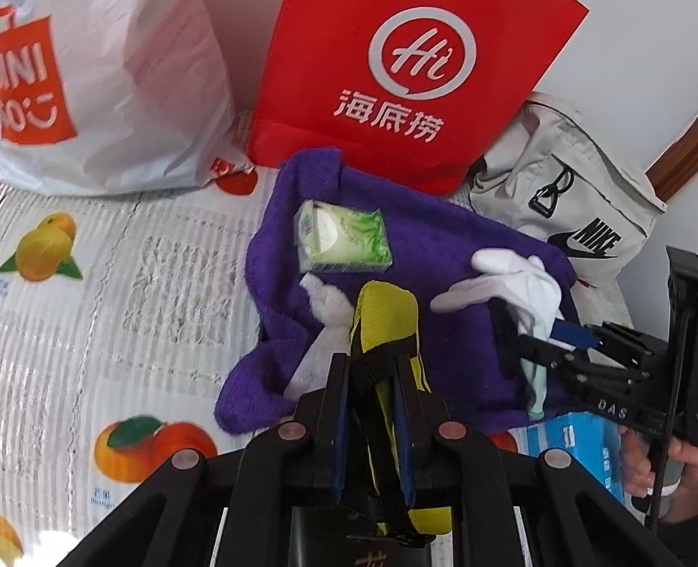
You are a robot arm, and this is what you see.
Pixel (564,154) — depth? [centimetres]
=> 30.4 centimetres
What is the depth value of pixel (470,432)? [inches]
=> 3.0 inches
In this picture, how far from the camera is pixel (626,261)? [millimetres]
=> 403 millimetres
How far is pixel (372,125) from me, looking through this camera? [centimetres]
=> 28.1 centimetres
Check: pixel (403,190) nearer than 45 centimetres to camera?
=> yes
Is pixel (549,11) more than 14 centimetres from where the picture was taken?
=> yes
